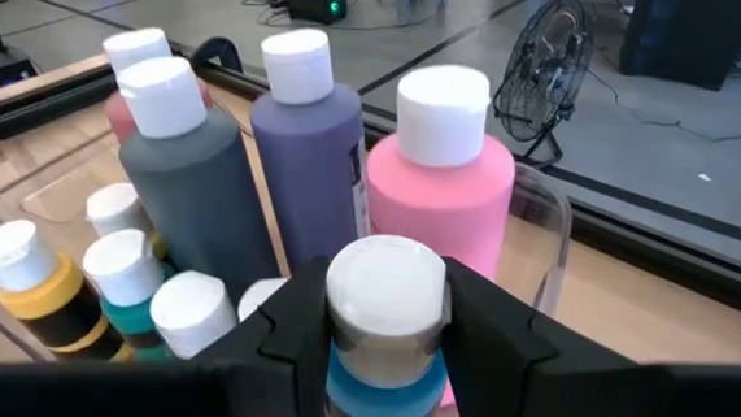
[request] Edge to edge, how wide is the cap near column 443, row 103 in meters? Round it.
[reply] 0.03 meters
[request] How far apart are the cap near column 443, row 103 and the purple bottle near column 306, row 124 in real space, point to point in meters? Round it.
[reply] 0.07 meters
